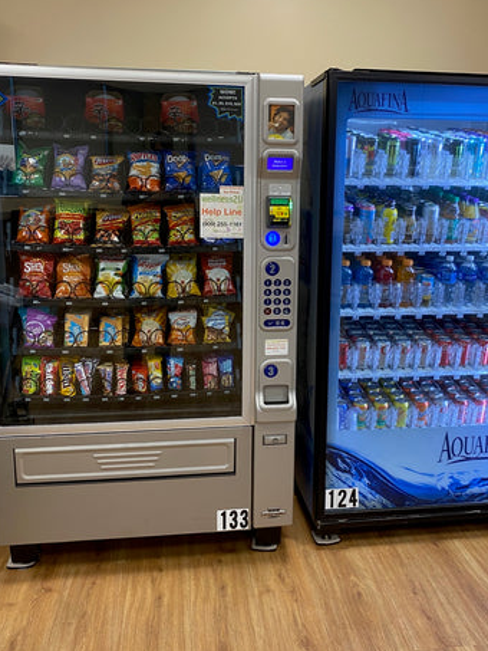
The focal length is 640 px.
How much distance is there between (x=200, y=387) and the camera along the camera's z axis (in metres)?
2.77

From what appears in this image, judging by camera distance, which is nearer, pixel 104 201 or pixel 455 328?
pixel 104 201

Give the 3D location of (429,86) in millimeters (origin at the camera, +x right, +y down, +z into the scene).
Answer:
(752, -964, 2518)

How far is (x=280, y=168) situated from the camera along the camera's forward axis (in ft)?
7.89

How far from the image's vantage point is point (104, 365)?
2.73m

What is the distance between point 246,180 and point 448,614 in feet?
5.96

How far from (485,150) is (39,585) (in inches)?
102

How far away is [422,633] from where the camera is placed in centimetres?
231

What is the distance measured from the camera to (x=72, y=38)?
10.2 ft

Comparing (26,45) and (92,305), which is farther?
(26,45)

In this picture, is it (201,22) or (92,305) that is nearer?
(92,305)

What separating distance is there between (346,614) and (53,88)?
2299mm

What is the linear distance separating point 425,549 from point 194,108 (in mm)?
2126

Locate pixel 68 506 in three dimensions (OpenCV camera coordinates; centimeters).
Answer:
(-71, 73, 263)

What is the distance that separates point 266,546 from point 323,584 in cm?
32

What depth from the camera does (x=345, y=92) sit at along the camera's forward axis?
8.06 feet

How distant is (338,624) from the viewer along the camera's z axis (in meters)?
2.35

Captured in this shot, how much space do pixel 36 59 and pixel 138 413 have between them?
1.83m

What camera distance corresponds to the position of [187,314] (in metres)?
2.74

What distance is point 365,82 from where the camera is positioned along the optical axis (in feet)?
8.07

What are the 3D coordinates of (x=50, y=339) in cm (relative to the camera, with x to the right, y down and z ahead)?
(-79, 6, 265)
